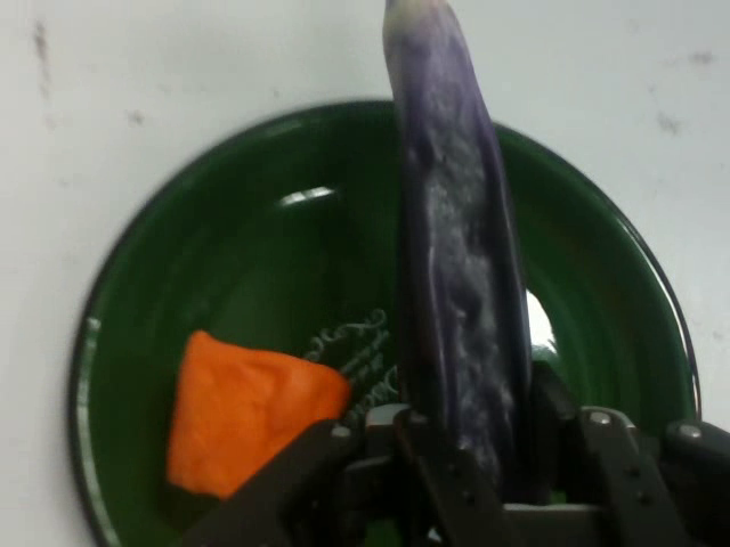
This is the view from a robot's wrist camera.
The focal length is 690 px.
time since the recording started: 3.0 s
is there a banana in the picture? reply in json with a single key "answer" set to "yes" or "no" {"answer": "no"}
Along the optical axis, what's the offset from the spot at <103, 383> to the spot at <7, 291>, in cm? 3.7 cm
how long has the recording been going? 3.0 s
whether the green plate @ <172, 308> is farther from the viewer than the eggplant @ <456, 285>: yep
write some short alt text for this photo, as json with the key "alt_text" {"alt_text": "a black gripper and a long purple eggplant over a round green dish with an orange lump in it"}
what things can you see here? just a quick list eggplant, orange lump, green dish, black gripper, white surface
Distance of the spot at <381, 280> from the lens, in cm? 28.6 cm
